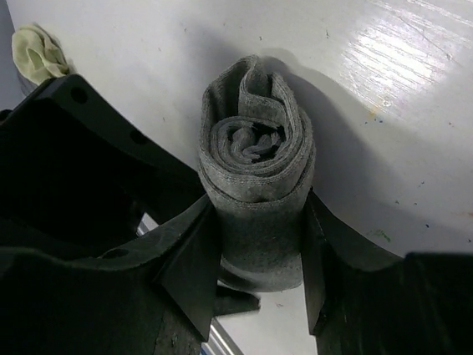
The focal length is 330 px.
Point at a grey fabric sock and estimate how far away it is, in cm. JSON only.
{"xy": [256, 152], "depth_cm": 11.2}
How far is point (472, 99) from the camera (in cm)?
9.2
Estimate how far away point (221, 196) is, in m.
0.109
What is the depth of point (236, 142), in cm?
11.4
